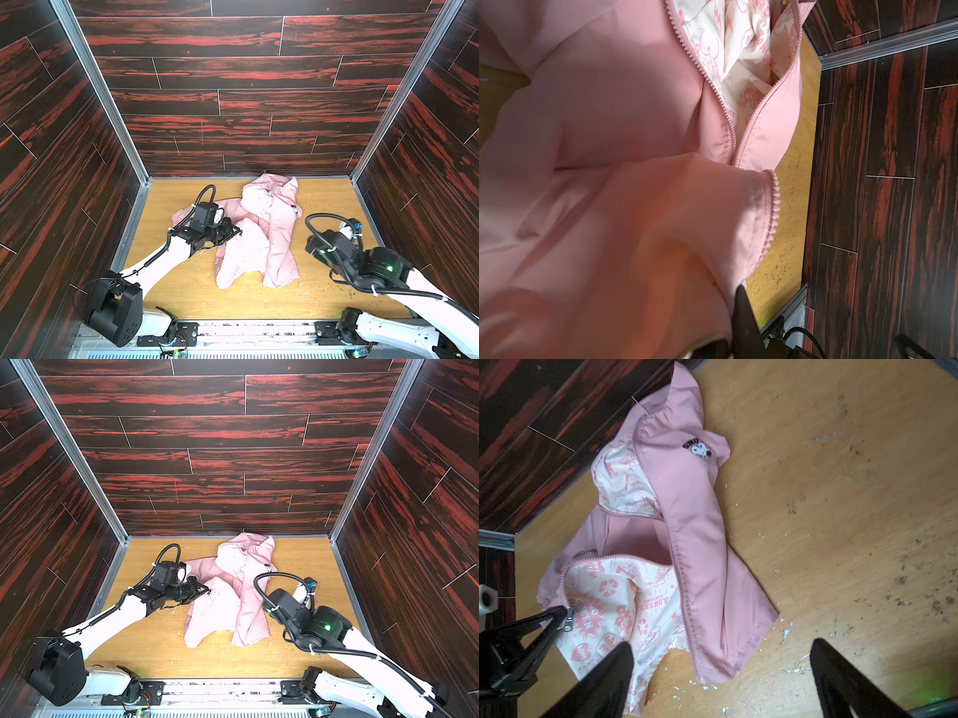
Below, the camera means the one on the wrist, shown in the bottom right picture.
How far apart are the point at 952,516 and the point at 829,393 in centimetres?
25.7

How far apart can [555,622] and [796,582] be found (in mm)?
351

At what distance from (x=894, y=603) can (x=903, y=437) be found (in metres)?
0.228

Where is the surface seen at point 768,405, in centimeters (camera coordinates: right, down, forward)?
(10.0, -24.9, 39.8)

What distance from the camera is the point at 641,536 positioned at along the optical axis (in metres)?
0.447

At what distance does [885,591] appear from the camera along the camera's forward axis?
0.273 metres

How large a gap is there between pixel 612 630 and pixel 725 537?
0.227m

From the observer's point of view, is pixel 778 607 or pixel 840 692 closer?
pixel 840 692

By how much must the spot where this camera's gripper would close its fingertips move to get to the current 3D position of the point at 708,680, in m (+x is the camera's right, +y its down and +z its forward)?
(-0.014, 0.161, 0.223)

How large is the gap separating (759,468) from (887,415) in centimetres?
20.3

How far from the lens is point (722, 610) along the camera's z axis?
1.098 feet

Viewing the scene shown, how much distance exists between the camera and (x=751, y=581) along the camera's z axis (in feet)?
1.123

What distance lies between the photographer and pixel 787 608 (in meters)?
0.320

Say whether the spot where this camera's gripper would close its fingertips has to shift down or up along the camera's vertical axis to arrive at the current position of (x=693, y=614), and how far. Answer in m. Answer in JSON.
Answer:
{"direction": "down", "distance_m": 0.069}

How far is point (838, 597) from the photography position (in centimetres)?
29.4

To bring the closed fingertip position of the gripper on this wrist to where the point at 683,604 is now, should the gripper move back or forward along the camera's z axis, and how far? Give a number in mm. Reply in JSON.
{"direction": "forward", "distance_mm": 241}

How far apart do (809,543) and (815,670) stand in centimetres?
25.9

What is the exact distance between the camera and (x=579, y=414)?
0.508m

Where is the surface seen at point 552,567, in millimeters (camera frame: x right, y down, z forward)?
(-431, 71, 523)

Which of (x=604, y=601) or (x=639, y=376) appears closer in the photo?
(x=604, y=601)

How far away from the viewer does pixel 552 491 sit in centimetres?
66.4

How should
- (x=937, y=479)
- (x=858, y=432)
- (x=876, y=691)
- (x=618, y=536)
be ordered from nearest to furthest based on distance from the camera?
(x=876, y=691), (x=937, y=479), (x=858, y=432), (x=618, y=536)

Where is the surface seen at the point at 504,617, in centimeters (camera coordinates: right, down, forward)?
(-68.8, 23.7, 65.2)

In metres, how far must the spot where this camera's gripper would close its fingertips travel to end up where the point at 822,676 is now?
0.045

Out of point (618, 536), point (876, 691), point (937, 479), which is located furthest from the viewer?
point (618, 536)

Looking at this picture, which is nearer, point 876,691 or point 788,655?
point 876,691

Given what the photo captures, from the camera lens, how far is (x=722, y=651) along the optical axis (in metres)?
0.331
